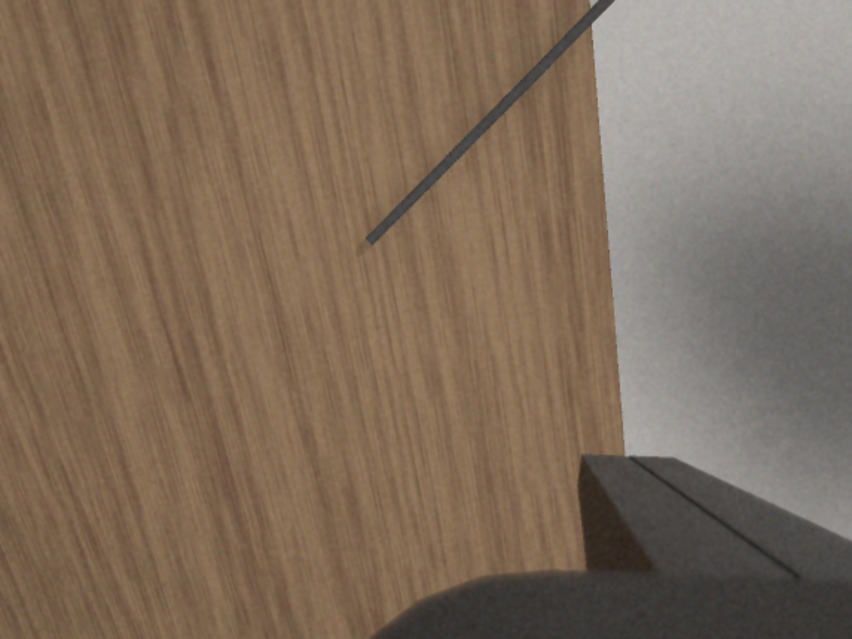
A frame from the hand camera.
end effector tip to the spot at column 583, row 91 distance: 15.8 centimetres
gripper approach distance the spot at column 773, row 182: 14.8 centimetres
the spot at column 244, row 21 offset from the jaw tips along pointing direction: 15.1 centimetres
